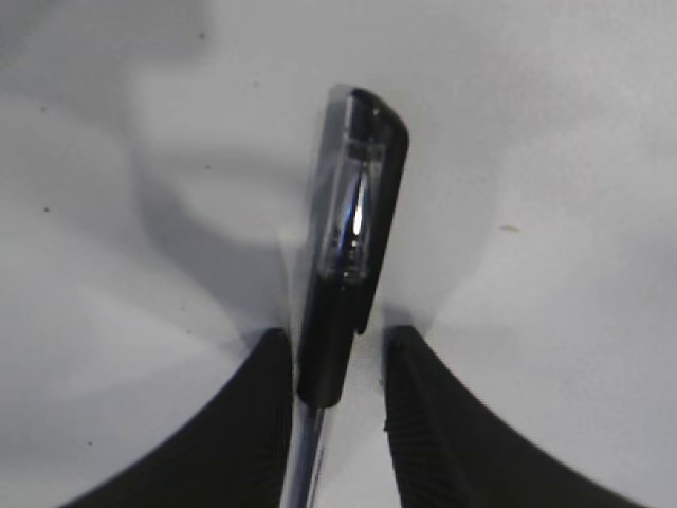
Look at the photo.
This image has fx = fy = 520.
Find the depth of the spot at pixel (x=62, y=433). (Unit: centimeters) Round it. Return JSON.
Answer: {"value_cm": 13}
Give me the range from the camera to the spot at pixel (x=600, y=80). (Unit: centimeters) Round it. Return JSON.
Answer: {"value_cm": 10}
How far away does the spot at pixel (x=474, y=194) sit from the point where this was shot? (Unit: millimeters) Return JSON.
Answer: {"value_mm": 104}
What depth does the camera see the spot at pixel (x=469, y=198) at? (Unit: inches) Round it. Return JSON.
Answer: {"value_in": 4}
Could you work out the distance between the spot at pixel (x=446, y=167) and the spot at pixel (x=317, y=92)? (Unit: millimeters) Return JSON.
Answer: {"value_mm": 29}
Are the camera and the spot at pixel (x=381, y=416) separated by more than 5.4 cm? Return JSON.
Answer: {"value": true}
